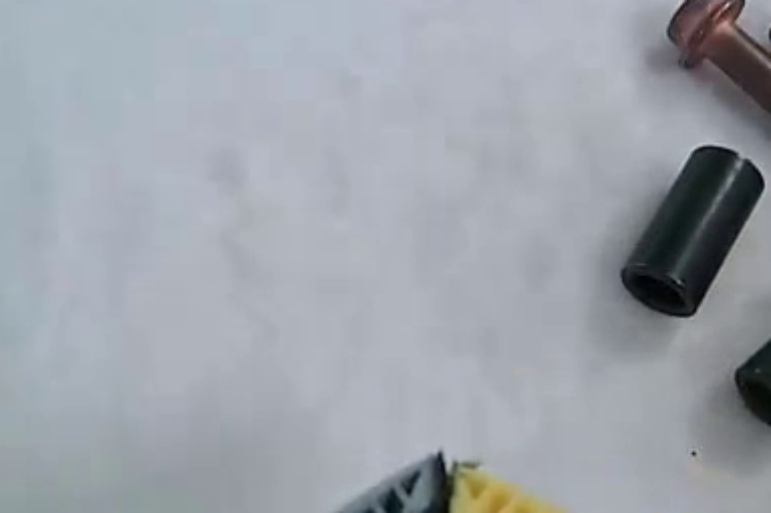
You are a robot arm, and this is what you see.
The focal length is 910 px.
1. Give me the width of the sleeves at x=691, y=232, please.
17 millimetres.
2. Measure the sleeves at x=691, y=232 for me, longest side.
37 millimetres.
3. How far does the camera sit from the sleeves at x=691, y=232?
184 millimetres.
